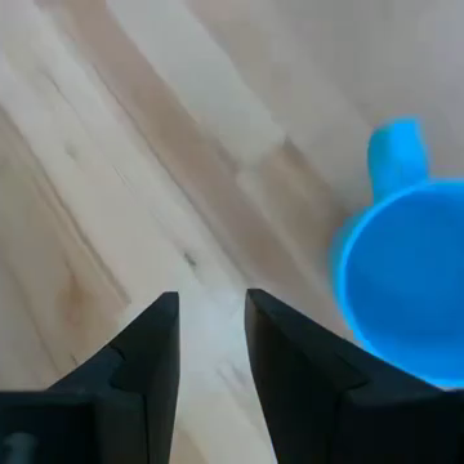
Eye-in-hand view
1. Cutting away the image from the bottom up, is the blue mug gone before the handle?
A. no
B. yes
B
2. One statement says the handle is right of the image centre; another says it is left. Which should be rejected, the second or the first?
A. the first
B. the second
B
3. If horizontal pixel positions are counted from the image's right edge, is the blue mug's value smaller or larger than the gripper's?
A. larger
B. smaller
B
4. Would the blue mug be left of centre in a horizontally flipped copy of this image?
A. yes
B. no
A
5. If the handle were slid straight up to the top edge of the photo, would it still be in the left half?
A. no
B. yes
A
